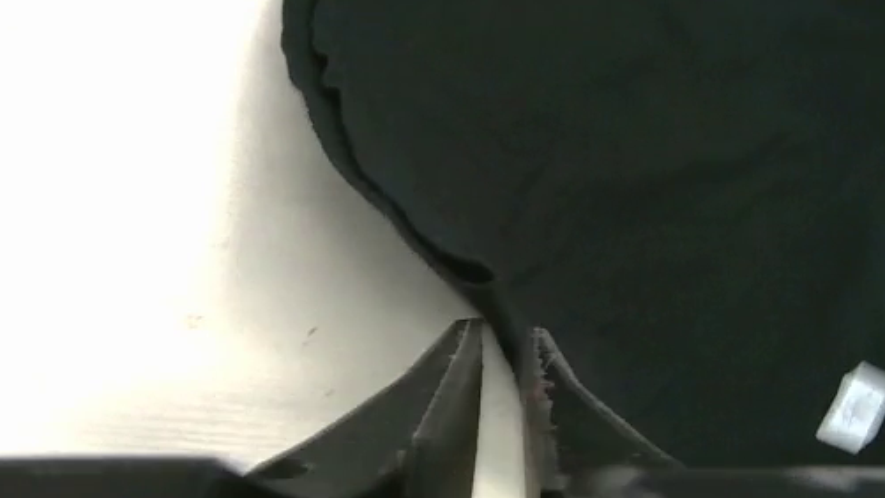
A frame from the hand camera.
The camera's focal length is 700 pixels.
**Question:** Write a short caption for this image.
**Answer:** A gripper at the edge of a dark cloth on a white surface.

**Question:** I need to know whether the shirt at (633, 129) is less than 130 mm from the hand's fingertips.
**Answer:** no

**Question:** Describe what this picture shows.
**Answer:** A robot gripper's jaws are at the edge of a dark piece of fabric lying on a pale surface, with a small white object at the right.

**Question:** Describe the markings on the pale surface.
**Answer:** It has a few small dark specks and some faint streaks.

